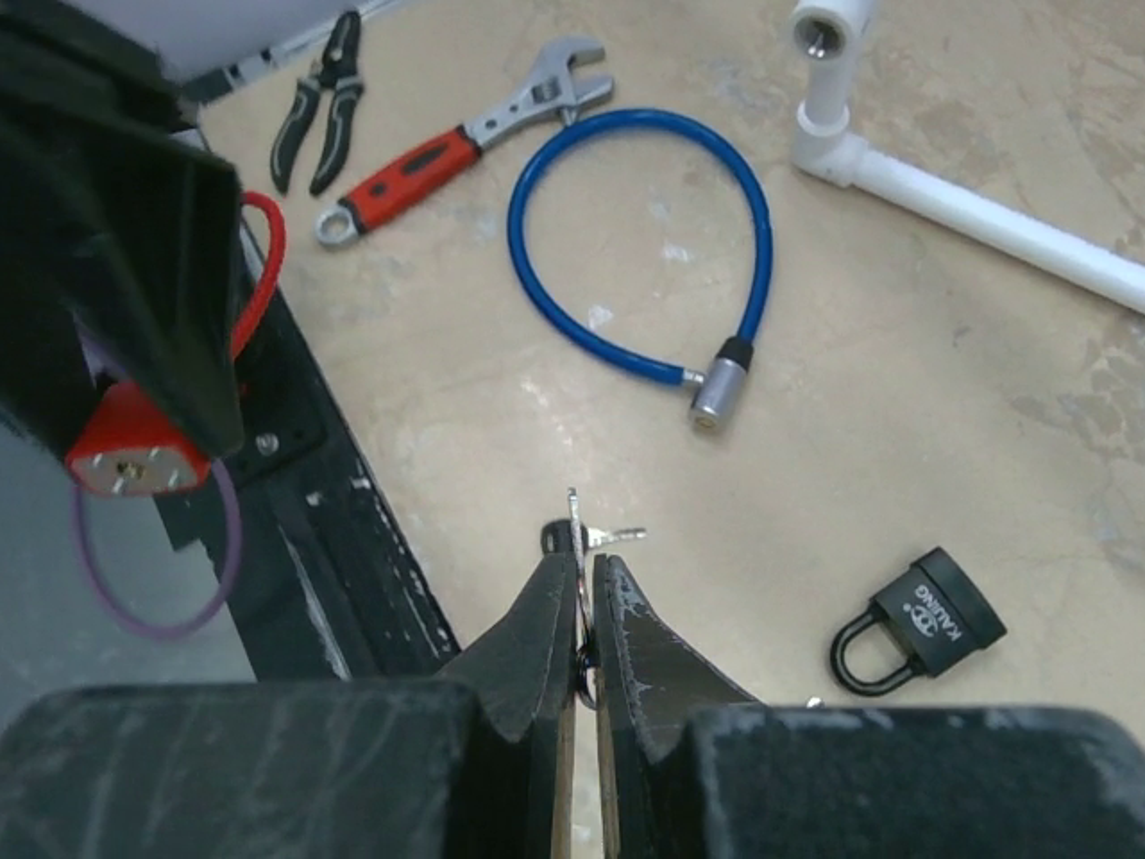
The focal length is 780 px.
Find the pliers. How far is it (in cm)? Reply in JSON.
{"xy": [333, 76], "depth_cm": 60.1}
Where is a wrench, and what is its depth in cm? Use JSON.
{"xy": [548, 97], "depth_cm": 57.0}
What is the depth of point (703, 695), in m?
0.082
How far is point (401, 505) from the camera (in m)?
0.489
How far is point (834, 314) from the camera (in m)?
0.506
